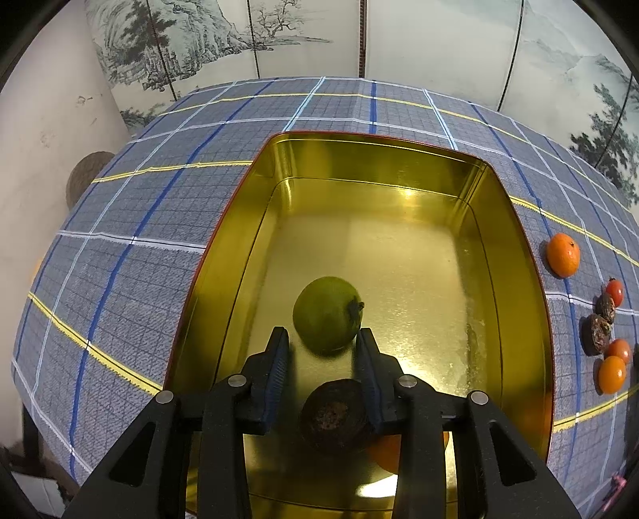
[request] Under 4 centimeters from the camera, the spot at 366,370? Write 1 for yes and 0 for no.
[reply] 0
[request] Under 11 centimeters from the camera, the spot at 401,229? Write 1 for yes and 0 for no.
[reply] 0
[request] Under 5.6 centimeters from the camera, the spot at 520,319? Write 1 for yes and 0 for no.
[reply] 0
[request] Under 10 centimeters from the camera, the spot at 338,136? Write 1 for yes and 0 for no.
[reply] 0
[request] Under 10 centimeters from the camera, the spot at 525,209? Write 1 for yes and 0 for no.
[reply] 0
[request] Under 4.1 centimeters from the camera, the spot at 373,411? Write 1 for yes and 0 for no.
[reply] 0
